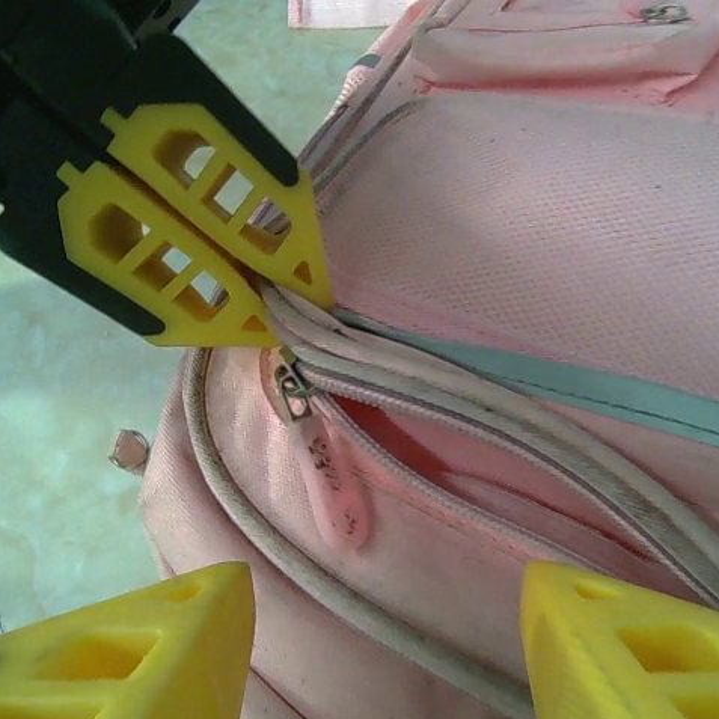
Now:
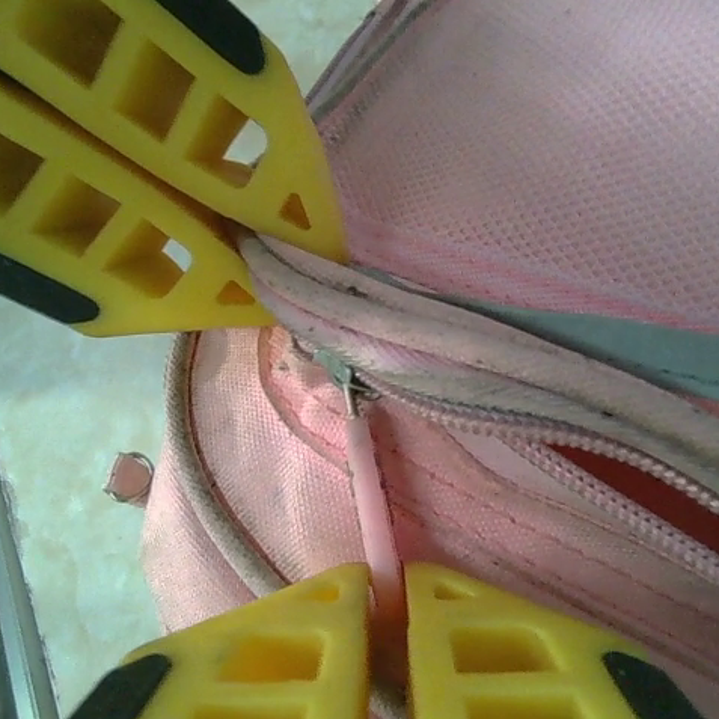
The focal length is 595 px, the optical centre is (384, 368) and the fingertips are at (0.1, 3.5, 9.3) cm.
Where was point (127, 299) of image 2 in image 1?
[183, 322]
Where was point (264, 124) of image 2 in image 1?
[291, 216]
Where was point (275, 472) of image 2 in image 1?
[266, 450]
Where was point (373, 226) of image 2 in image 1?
[348, 279]
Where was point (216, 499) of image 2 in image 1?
[221, 467]
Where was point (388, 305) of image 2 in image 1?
[360, 342]
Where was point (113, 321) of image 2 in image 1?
[172, 336]
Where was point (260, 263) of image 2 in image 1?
[276, 306]
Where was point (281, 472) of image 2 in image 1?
[270, 450]
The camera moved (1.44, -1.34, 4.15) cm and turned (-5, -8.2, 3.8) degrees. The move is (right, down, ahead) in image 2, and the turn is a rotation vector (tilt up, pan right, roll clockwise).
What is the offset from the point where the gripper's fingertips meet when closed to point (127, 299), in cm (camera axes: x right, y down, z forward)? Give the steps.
Same point in image 1: (183, 322)
Lens distortion: small
Corrected for the turn = (183, 322) rotated by (5, 8.2, -3.8) degrees = (268, 282)
Shift in x = 268 - 127 = 141 px
Pixels from centre = 268 - 384 = -116 px
Depth = (focal length · move right - pixels from centre · move ahead) / shift = (595 · 1.44 - (-116) · 4.15) / 141 = (856.8 - (-481.4)) / 141 = 1338.2 / 141 = 9.5 cm
Right of the camera = (x - centre x) · depth / focal length = (127 - 384) · 9.5 / 595 = -4.1 cm
Down from the camera = (y - centre y) · depth / focal length = (299 - 368) · 9.5 / 595 = -1.1 cm
From the fingertips = (right, down, depth) - fingertips = (-4.1, -1.1, 9.5) - (0.1, 3.5, 9.3) = (-4.2, -4.6, 0.2) cm
Would closing now pinch that exact spot? no
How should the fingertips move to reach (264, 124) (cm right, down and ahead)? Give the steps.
Same point in image 1: (291, 216)
Lens distortion: small
Corrected for the turn = (291, 216) rotated by (5, 8.2, -3.8) degrees = (364, 166)
Shift in x = 364 - 264 = 100 px
Pixels from centre = 364 - 384 = -20 px
Depth = (focal length · move right - pixels from centre · move ahead) / shift = (595 · 1.44 - (-20) · 4.15) / 100 = (856.8 - (-83)) / 100 = 939.8 / 100 = 9.4 cm
Right of the camera = (x - centre x) · depth / focal length = (264 - 384) · 9.4 / 595 = -1.9 cm
Down from the camera = (y - centre y) · depth / focal length = (124 - 368) · 9.4 / 595 = -3.9 cm
From the fingertips = (right, down, depth) - fingertips = (-1.9, -3.9, 9.4) - (0.1, 3.5, 9.3) = (-2.0, -7.4, 0.1) cm
Would closing now pinch that exact spot? no
